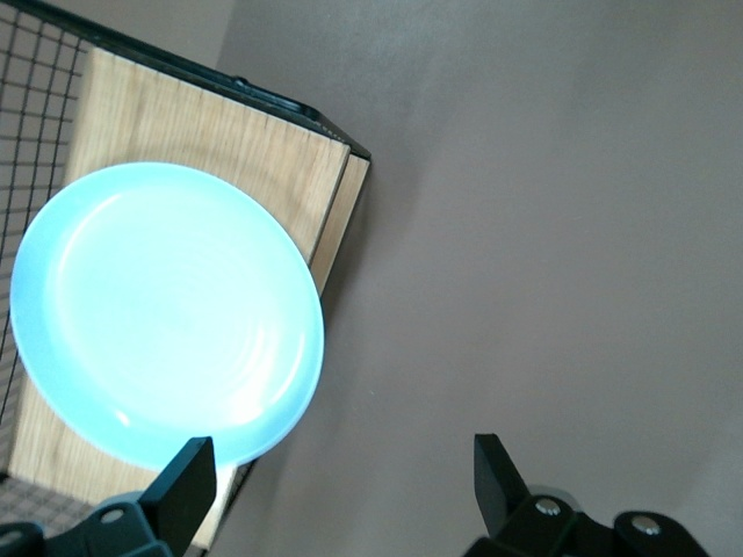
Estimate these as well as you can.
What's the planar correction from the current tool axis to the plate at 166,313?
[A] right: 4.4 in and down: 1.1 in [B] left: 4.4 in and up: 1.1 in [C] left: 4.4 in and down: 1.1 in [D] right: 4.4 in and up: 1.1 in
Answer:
B
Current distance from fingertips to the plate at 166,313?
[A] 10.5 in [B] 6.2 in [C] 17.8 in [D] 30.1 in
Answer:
B
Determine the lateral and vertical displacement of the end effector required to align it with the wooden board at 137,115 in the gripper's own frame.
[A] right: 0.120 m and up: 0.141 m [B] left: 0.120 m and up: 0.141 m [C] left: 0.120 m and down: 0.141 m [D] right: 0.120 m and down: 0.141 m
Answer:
B
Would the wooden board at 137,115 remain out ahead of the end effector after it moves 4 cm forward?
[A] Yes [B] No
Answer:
A
